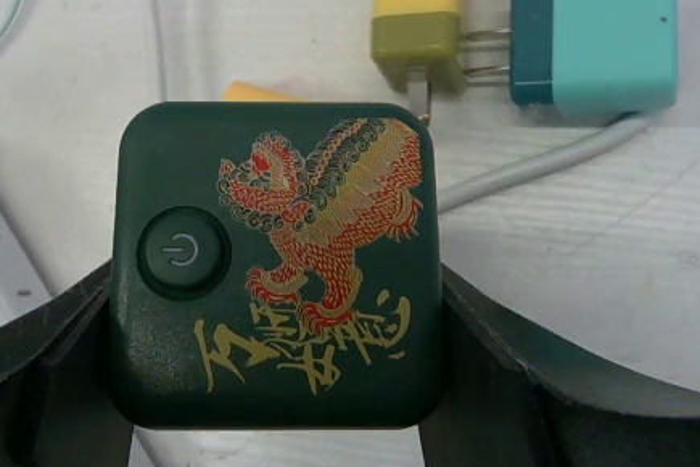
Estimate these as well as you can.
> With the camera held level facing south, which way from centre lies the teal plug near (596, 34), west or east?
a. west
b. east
a. west
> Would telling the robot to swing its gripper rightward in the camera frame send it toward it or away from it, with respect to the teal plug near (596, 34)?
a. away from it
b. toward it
b. toward it
